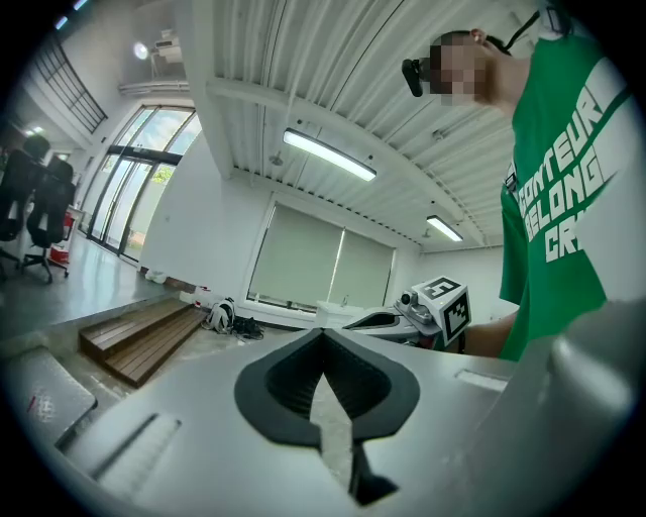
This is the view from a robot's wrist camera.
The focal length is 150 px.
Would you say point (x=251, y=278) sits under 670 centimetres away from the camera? yes
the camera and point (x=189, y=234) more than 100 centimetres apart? yes
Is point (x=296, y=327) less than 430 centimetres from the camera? yes
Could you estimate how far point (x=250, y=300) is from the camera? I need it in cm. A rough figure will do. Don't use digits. two hundred ninety-five centimetres
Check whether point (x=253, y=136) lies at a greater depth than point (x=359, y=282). no
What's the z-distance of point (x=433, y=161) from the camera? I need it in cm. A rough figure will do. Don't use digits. one hundred fifty-three centimetres
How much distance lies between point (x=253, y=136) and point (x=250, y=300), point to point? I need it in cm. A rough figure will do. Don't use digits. three hundred centimetres
